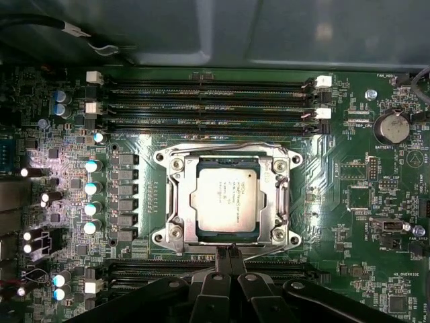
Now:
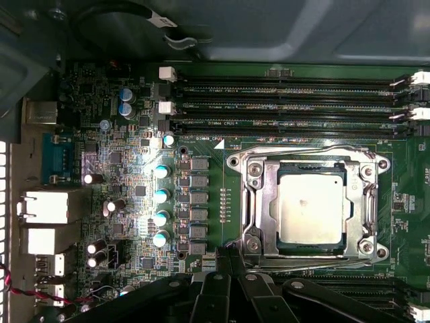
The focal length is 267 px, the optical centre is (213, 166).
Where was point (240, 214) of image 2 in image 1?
[165, 205]
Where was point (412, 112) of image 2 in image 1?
[316, 111]
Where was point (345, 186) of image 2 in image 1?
[258, 179]
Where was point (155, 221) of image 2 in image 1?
[85, 210]
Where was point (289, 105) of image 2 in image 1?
[210, 106]
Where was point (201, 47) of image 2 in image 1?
[129, 53]
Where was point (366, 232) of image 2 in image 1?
[279, 221]
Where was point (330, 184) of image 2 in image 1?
[245, 177]
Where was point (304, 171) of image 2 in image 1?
[222, 165]
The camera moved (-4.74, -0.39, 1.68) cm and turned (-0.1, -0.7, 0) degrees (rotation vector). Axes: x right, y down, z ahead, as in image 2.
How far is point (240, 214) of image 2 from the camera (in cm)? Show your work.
Same point in image 1: (165, 205)
Lens distortion: small
Without the rotation = (165, 205) rotated by (0.1, 0.7, 0) degrees = (168, 204)
Parallax in x = 168 - 240 = -72 px
Pixels from centre = 168 - 213 = -45 px
Depth = (focal length · move right - pixels from centre · move ahead) / parallax = (267 · (-4.74) - (-45) · 1.68) / (-72) = (-1265.58 - (-75.6)) / (-72) = -1189.98 / (-72) = 16.5 cm
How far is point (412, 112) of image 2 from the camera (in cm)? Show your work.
Same point in image 1: (316, 111)
Lens distortion: small
Without the rotation = (316, 111) rotated by (0.1, 0.7, 0) degrees = (320, 110)
Parallax in x = 320 - 412 = -92 px
Pixels from centre = 320 - 213 = 107 px
Depth = (focal length · move right - pixels from centre · move ahead) / parallax = (267 · (-4.74) - 107 · 1.68) / (-92) = (-1265.58 - 179.76) / (-92) = -1445.34 / (-92) = 15.7 cm
